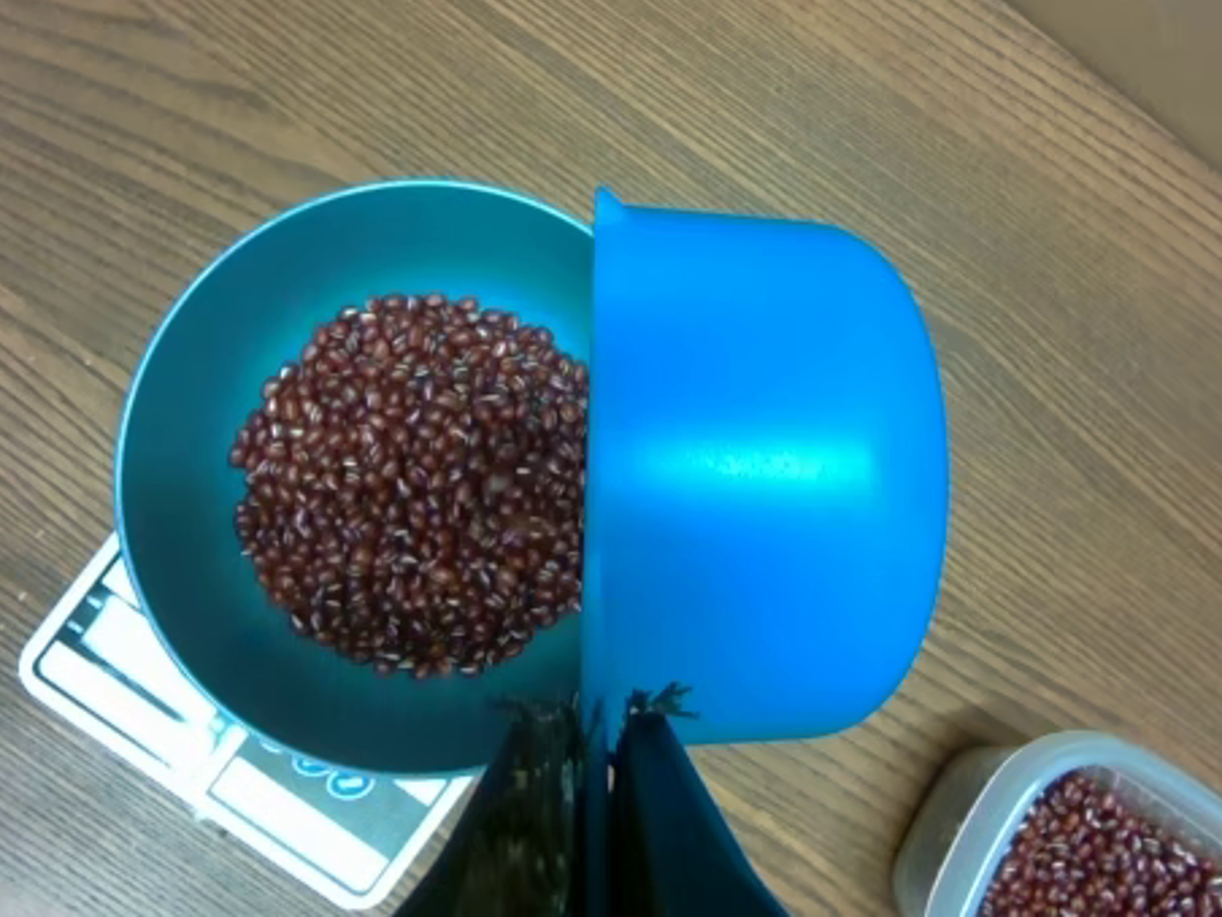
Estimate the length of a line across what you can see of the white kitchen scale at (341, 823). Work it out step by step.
Physical size ≈ 15.2 cm
Opposite edges: (54, 608), (417, 854)
Size in the image = √((417 - 54)² + (854 - 608)²) = 439 px
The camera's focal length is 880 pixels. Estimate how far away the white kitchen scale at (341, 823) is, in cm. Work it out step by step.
Distance from the camera = focal length · physical size / size in the image = 880 · 15.2 / 439 = 30.5 cm
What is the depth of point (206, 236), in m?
0.339
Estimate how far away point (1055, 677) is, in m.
0.376
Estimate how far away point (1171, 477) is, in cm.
39.7
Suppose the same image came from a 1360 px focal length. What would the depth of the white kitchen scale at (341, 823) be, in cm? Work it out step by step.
Distance from the camera = focal length · physical size / size in the image = 1360 · 15.2 / 439 = 47.1 cm
